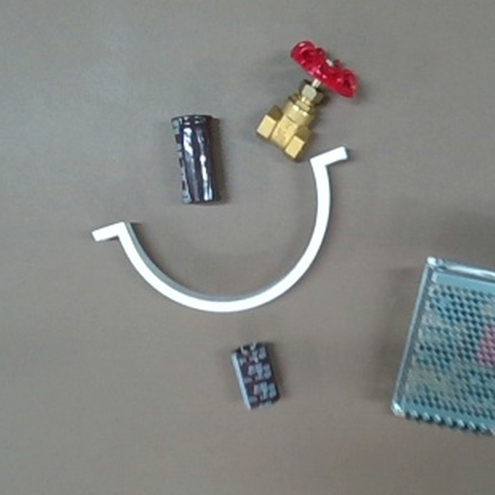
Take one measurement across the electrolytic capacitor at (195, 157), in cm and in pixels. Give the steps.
Physical size ≈ 6.0 cm
Opposite edges: (192, 116), (200, 202)
Size in pixels = √((200 − 192)² + (202 − 116)²) = 86 px
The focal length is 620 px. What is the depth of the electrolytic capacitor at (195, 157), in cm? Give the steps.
Depth = focal length × physical size ÷ size in pixels = 620 × 6.0 ÷ 86 = 43.3 cm
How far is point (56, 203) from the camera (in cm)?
48.0
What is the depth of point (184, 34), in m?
0.445
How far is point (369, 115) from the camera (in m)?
0.456
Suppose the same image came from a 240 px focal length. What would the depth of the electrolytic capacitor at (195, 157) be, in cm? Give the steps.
Depth = focal length × physical size ÷ size in pixels = 240 × 6.0 ÷ 86 = 16.7 cm
